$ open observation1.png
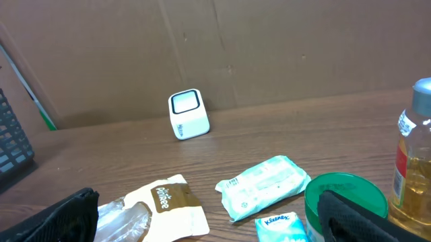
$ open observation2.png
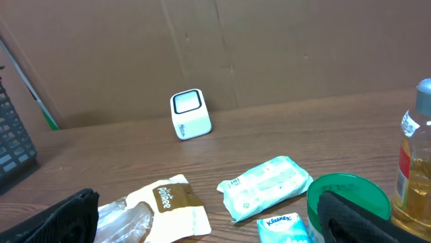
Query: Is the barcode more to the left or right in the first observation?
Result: right
